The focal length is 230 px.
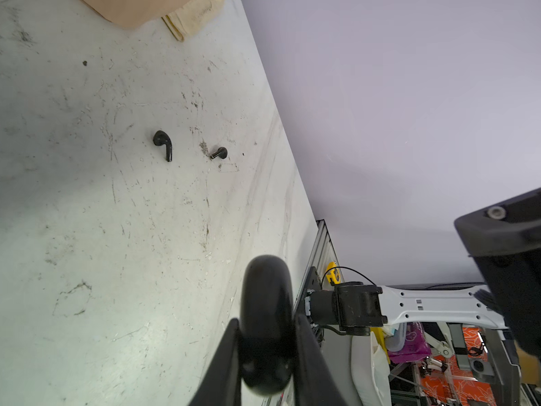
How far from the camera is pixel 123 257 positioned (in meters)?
0.202

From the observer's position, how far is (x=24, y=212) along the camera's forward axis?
153 mm

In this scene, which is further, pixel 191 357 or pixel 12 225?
pixel 191 357

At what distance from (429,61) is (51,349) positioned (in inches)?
29.10

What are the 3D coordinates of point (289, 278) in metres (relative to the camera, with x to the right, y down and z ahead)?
(0.008, 0.029, 0.095)

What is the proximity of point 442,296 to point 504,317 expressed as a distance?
34.8 cm

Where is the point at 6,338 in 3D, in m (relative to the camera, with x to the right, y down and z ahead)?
(-0.158, 0.076, 0.136)

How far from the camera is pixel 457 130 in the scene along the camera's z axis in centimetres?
55.3

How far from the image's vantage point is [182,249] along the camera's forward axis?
25.9cm

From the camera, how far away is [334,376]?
565 mm

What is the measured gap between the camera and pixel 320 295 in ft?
1.622

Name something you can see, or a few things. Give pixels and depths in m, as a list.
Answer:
- black charging case (268, 328): 0.078 m

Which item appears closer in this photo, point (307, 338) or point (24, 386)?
point (307, 338)

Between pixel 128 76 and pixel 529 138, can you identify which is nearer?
pixel 128 76

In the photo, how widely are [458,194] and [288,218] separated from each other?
46.4 cm

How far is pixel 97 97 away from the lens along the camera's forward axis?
0.210 m

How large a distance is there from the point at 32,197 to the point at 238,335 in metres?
0.178

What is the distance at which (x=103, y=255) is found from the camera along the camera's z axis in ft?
0.621
